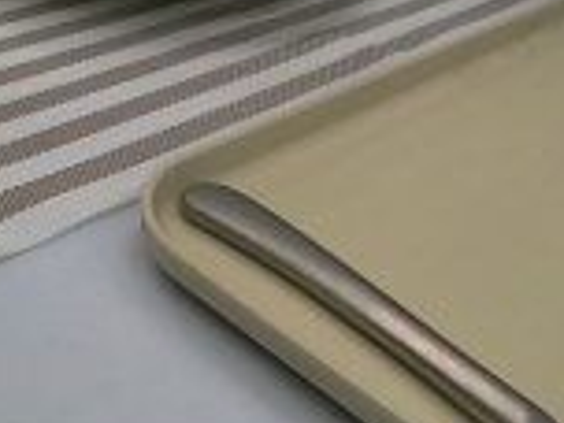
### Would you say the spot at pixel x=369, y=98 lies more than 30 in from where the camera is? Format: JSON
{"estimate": false}

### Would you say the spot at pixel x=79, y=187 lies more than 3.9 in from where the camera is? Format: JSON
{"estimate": true}

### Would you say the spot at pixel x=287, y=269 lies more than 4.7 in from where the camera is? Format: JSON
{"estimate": true}

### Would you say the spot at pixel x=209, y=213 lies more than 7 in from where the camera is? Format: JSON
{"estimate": true}

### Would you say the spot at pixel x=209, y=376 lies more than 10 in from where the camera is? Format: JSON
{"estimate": false}

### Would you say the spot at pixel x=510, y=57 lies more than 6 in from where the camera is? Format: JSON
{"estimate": true}

